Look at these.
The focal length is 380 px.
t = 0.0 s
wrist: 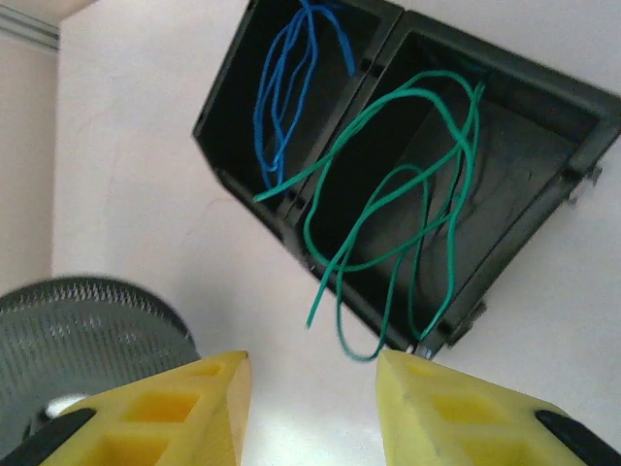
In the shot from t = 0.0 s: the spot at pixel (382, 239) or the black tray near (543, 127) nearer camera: the black tray near (543, 127)
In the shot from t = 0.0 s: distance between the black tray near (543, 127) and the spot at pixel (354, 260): 15.6 centimetres
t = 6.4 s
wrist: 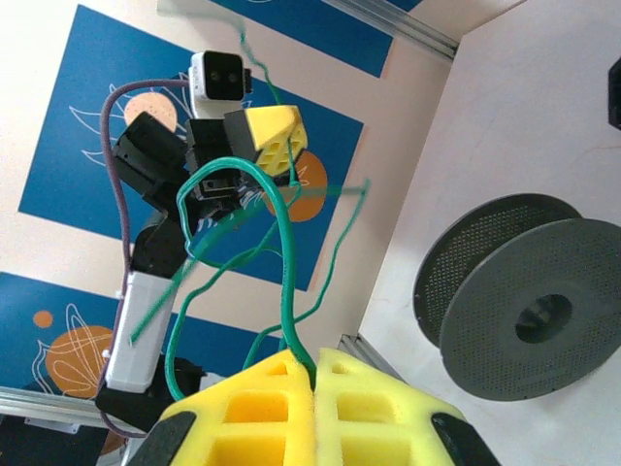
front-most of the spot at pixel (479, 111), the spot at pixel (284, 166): the spot at pixel (284, 166)
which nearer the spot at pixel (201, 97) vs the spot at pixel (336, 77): the spot at pixel (201, 97)
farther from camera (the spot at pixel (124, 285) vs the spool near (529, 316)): the spot at pixel (124, 285)
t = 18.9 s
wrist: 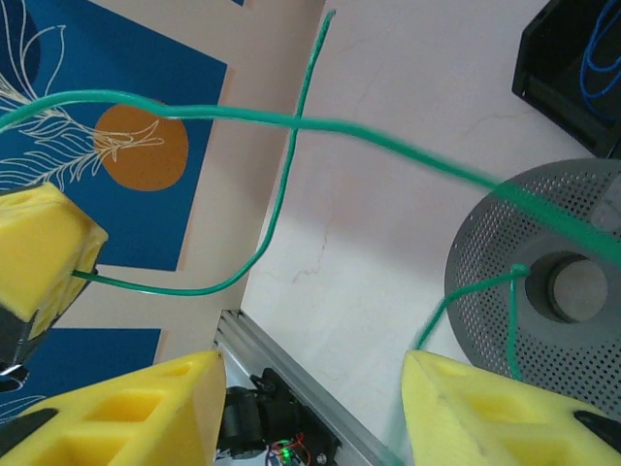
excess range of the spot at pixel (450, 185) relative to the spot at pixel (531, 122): 6.2 centimetres
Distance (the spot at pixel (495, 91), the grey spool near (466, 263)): 21.2 centimetres
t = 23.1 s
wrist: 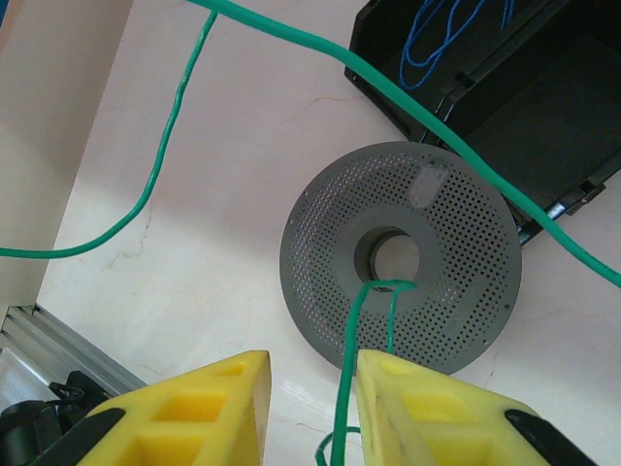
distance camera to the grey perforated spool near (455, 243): 29.6 centimetres
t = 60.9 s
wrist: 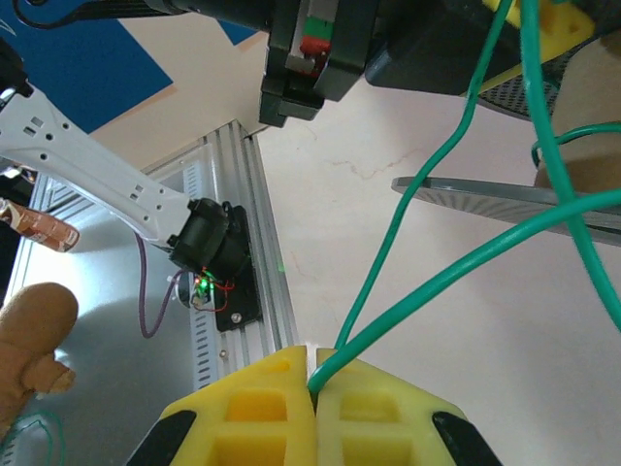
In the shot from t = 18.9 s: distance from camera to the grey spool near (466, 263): 35.2 centimetres
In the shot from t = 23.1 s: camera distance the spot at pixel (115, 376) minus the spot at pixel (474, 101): 21.4 centimetres
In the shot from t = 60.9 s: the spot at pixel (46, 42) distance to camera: 56.0 centimetres
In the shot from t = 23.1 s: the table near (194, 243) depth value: 49.5 centimetres
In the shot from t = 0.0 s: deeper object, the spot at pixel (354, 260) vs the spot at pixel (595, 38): the spot at pixel (354, 260)
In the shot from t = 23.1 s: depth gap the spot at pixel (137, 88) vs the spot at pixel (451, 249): 29.7 centimetres
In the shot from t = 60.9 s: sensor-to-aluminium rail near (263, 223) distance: 59.5 centimetres
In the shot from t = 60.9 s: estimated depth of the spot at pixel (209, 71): 65.3 centimetres
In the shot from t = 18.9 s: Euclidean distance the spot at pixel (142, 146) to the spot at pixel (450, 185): 52.0 centimetres
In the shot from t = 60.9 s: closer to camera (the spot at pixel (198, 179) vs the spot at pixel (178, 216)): the spot at pixel (178, 216)
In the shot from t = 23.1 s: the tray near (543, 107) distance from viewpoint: 33.4 centimetres
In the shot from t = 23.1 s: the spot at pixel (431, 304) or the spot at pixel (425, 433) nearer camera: the spot at pixel (425, 433)
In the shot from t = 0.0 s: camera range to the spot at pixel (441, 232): 26.7 centimetres
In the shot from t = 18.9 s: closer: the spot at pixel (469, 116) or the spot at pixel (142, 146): the spot at pixel (469, 116)
